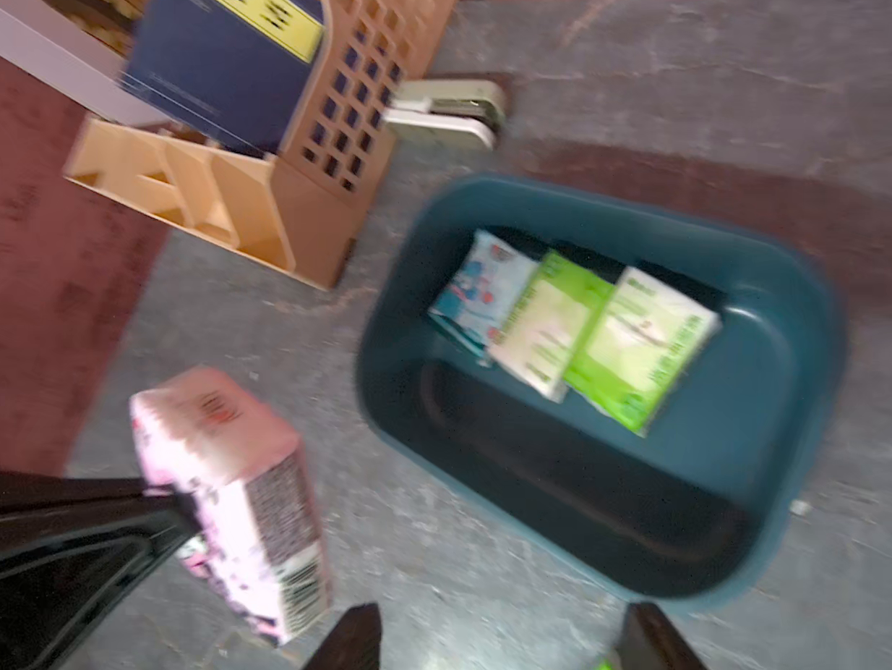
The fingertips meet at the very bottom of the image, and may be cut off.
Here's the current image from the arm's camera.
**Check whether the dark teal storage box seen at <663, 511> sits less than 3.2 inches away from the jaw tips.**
no

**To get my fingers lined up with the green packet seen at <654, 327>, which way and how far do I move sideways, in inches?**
About 3.4 inches right.

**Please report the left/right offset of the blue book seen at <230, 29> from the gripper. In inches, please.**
Just about 8.0 inches left.

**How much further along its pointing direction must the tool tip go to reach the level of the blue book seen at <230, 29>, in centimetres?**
About 36.8 centimetres.

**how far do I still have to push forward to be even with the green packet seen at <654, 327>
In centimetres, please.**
18.1 centimetres.

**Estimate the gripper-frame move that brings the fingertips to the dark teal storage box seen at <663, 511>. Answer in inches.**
The gripper should go 3.6 inches right, 4.0 inches down and 5.5 inches forward.

